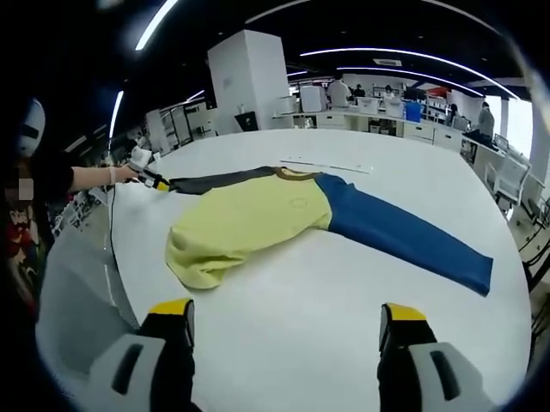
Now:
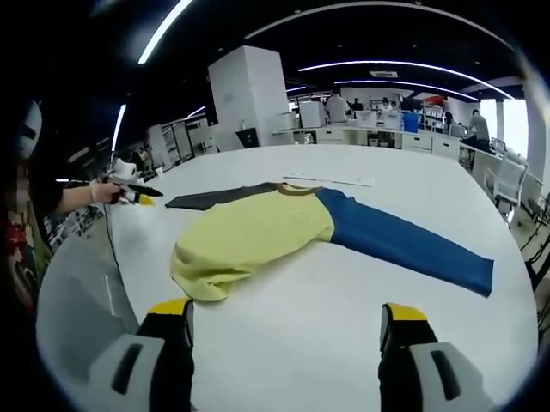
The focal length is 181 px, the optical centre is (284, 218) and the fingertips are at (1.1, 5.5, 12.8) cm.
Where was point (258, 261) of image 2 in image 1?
[251, 249]
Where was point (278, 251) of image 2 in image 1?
[273, 238]
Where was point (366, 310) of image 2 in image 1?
[362, 303]
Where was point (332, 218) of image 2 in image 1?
[330, 205]
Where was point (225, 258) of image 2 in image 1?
[219, 245]
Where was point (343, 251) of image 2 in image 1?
[340, 240]
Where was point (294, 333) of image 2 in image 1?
[287, 324]
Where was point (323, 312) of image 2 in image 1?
[318, 303]
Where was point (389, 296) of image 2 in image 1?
[386, 290]
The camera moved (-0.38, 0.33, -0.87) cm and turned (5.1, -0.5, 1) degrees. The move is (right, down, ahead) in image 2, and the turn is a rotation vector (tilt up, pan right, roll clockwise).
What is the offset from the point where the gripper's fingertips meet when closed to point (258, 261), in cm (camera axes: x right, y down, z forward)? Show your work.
In image 1: (251, 249)
Lens distortion: small
Without the rotation = (251, 249) rotated by (-5.1, 0.5, -1) degrees = (253, 266)
Shift in x = 253 - 258 = -5 px, too small to triangulate
Estimated depth ≈ 25.4 cm
Right of the camera ≈ -3.7 cm
Down from the camera ≈ 6.3 cm
From the fingertips = (right, down, depth) - fingertips = (-3.7, 6.3, 25.4) - (1.1, 5.5, 12.8) = (-4.8, 0.8, 12.6) cm
Between the fingers? no
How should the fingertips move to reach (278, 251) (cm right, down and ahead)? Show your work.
In image 1: (273, 238)
Lens distortion: small
Without the rotation = (273, 238) rotated by (-5.1, 0.5, -1) degrees = (275, 255)
Shift in y = 255 - 251 = 4 px, too small to triangulate
Estimated depth ≈ 28.6 cm
Right of the camera = (x - centre x) * depth / focal length = (278 - 284) * 28.6 / 181 = -0.9 cm
Down from the camera = (y - centre y) * depth / focal length = (251 - 218) * 28.6 / 181 = 5.2 cm
From the fingertips = (right, down, depth) - fingertips = (-0.9, 5.2, 28.6) - (1.1, 5.5, 12.8) = (-2.0, -0.3, 15.8) cm
Between the fingers? no
